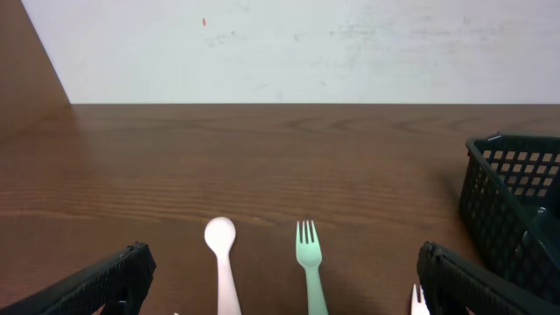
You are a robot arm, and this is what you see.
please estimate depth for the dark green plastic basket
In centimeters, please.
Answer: 32.1 cm
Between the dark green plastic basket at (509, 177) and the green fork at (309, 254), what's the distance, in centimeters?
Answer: 24.7 cm
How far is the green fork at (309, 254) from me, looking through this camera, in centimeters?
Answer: 28.6 cm
